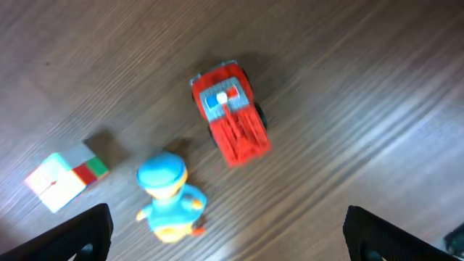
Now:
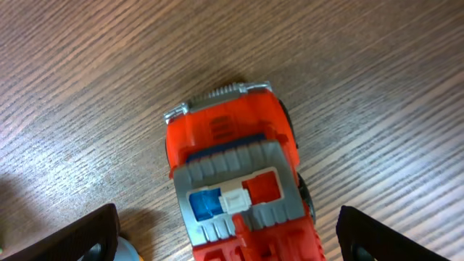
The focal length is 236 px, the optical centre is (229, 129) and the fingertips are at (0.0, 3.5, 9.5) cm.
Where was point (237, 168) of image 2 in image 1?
[221, 88]
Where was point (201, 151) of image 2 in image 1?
[208, 87]
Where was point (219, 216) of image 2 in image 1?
[217, 105]
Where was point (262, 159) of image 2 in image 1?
[230, 83]
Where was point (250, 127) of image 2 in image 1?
[225, 76]
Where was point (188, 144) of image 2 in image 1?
[202, 87]
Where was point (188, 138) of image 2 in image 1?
[202, 85]
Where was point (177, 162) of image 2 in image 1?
[199, 93]
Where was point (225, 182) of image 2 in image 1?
[217, 92]
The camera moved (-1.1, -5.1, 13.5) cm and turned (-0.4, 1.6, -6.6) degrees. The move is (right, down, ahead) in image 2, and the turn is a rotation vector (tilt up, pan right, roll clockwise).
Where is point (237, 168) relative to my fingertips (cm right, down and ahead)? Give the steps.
Same point in image 1: (221, 88)
Lens distortion: small
Corrected for the turn = (221, 88) rotated by (0.4, -1.6, 6.6) degrees = (219, 85)
Shift in y = 85 - 168 = -83 px
Pixels from centre = 85 - 129 = -44 px
Depth = (focal length × move down - pixels from centre × move ahead) / shift = (236 × (-5.1) - (-44) × 13.5) / (-83) = (-1203.6 - (-594)) / (-83) = -609.6 / (-83) = 7.3 cm
Right of the camera = (x - centre x) × depth / focal length = (237 - 229) × 7.3 / 236 = 0.2 cm
Down from the camera = (y - centre y) × depth / focal length = (168 - 129) × 7.3 / 236 = 1.2 cm
From the fingertips = (right, down, depth) - fingertips = (0.2, 1.2, 7.3) - (0.0, 3.5, 9.5) = (0.2, -2.3, -2.2) cm
If I closed now, would that point be between the fingertips? no
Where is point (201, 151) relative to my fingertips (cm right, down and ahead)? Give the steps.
Same point in image 1: (208, 87)
Lens distortion: small
Corrected for the turn = (208, 87) rotated by (0.4, -1.6, 6.6) degrees = (206, 83)
Shift in y = 83 - 151 = -68 px
Pixels from centre = 83 - 129 = -46 px
Depth = (focal length × move down - pixels from centre × move ahead) / shift = (236 × (-5.1) - (-46) × 13.5) / (-68) = (-1203.6 - (-621)) / (-68) = -582.6 / (-68) = 8.6 cm
Right of the camera = (x - centre x) × depth / focal length = (201 - 229) × 8.6 / 236 = -1.0 cm
Down from the camera = (y - centre y) × depth / focal length = (151 - 129) × 8.6 / 236 = 0.8 cm
From the fingertips = (right, down, depth) - fingertips = (-1.0, 0.8, 8.6) - (0.0, 3.5, 9.5) = (-1.0, -2.7, -0.9) cm
If I closed now, would that point be between the fingertips? no
